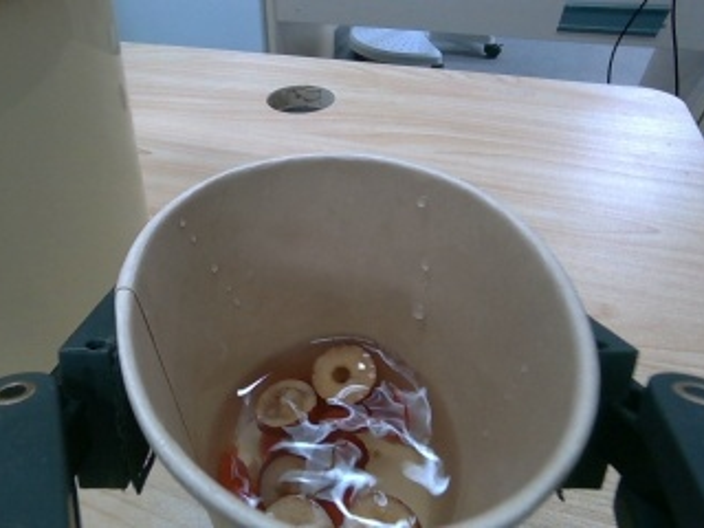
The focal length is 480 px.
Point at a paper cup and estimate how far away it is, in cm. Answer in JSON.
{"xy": [317, 247], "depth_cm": 11.8}
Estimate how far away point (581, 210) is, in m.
0.237
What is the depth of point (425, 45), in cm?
185.5
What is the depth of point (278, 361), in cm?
13.2
